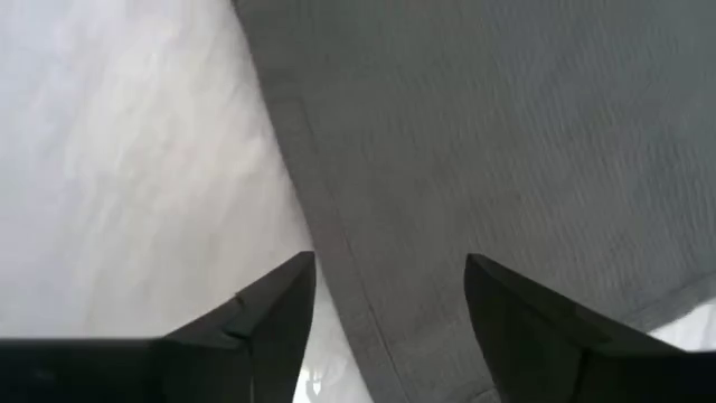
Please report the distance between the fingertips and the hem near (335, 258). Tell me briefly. Estimated at 0.050 meters.
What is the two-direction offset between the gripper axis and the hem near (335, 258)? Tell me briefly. You'd move 0.021 meters left and 0.021 meters down.
